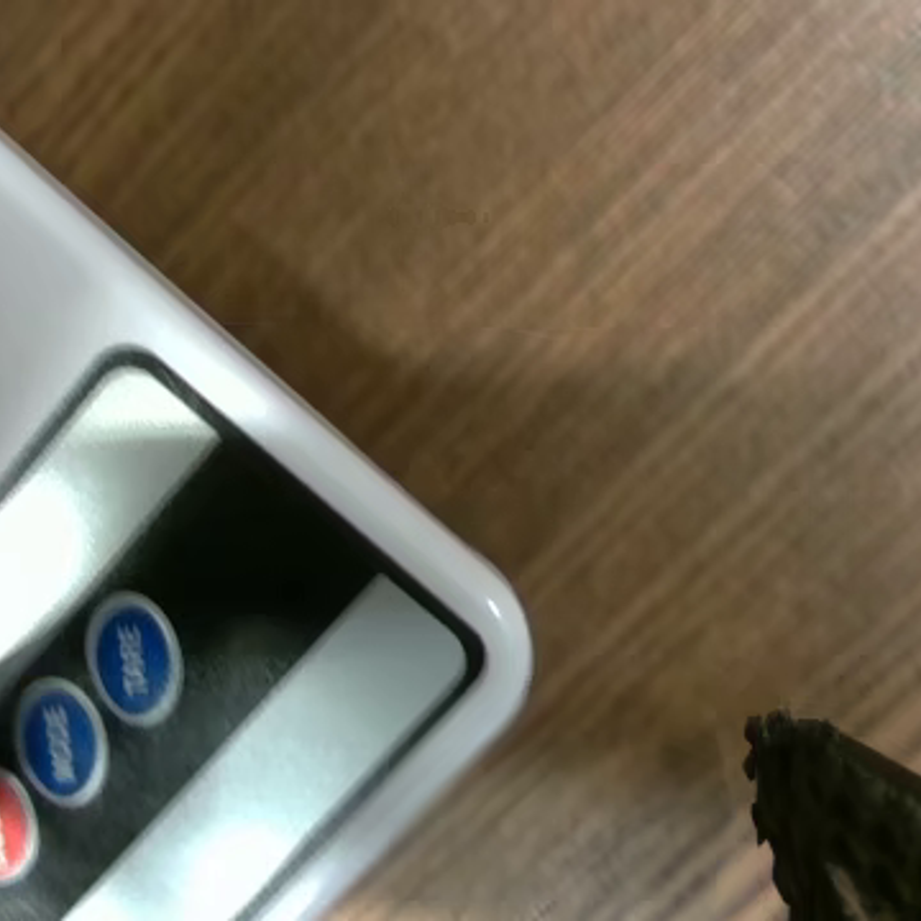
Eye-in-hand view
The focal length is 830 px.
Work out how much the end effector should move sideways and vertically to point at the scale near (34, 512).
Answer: left: 4.0 cm and up: 2.6 cm
